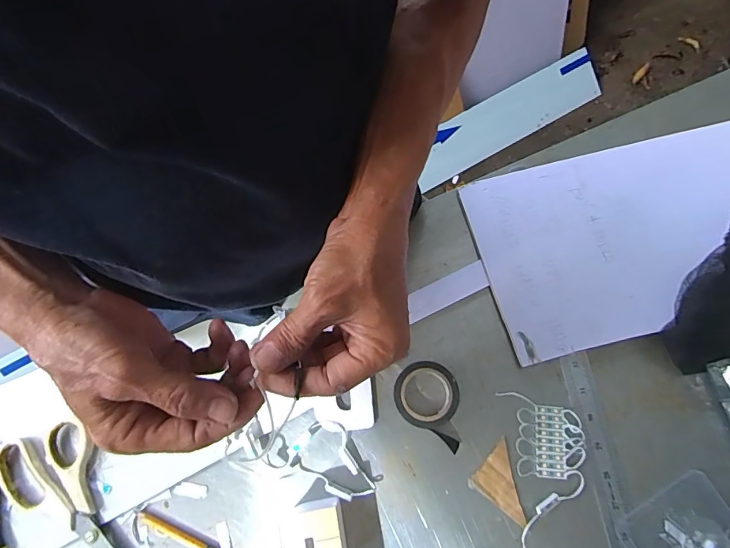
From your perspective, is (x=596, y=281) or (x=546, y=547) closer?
(x=546, y=547)

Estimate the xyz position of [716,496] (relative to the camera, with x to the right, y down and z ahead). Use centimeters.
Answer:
(31.8, 20.1, 40.2)

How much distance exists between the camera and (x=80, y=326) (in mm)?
254

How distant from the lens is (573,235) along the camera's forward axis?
18.44 inches

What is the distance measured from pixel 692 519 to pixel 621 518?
61 mm

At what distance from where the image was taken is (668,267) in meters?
0.441

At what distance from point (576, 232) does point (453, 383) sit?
8.19 inches

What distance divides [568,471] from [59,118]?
1.509ft

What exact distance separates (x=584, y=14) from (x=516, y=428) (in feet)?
4.608

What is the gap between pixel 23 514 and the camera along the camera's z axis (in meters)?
0.413

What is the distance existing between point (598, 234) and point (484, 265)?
4.81 inches

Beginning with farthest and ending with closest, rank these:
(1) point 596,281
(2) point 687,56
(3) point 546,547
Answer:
(2) point 687,56
(1) point 596,281
(3) point 546,547

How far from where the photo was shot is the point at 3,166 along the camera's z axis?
0.236 m

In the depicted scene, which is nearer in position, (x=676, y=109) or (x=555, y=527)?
(x=555, y=527)

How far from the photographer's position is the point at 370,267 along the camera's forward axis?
10.10 inches

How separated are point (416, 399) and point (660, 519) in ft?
0.786

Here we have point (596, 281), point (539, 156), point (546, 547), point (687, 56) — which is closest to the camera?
point (546, 547)

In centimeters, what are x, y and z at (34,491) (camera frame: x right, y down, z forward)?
(-30.1, 19.8, 41.3)

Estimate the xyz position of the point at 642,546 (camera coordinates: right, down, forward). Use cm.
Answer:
(24.4, 24.0, 39.3)

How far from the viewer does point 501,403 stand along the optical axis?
429mm

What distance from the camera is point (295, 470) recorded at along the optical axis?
42.2 cm

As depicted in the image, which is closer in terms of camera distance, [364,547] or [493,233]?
[364,547]

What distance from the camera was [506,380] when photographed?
1.433 feet
